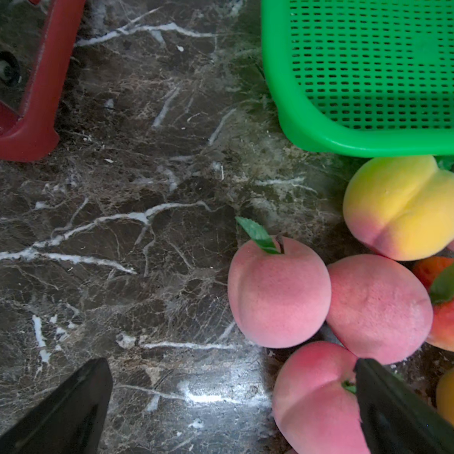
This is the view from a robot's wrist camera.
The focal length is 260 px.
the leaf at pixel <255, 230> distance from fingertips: 93 millimetres.
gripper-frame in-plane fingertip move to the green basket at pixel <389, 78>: Right 158 millimetres / up 97 millimetres.
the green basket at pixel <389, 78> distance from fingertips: 293 millimetres.
